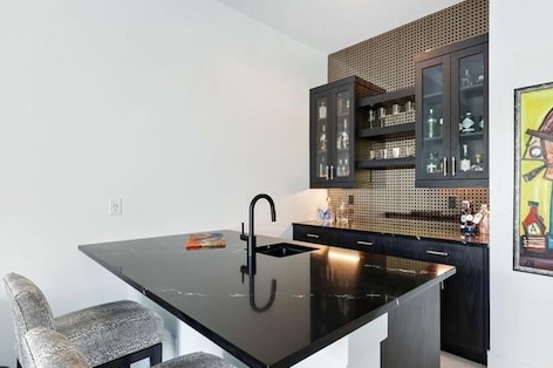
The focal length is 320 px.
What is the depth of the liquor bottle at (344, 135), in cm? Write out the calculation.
Endpoints: (345, 118), (345, 149)
True size: about 34.8 cm
Apparent size = 149 - 118 = 31 px
Depth = focal length * true size / apparent size = 320 * 34.8 / 31 = 359.2 cm
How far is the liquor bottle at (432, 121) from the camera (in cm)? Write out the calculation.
Endpoints: (431, 108), (432, 138)
True size: about 26.5 cm
Apparent size = sqrt((432 - 431)^2 + (138 - 108)^2) = 30 px
Depth = focal length * true size / apparent size = 320 * 26.5 / 30 = 282.7 cm
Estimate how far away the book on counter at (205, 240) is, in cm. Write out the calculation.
Endpoints: (185, 242), (225, 239)
True size: about 25.3 cm
Apparent size = sqrt((225 - 185)^2 + (242 - 239)^2) = 40 px
Depth = focal length * true size / apparent size = 320 * 25.3 / 40 = 202.4 cm
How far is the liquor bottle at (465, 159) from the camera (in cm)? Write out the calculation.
Endpoints: (465, 143), (465, 172)
True size: about 22.8 cm
Apparent size = 172 - 143 = 29 px
Depth = focal length * true size / apparent size = 320 * 22.8 / 29 = 251.6 cm
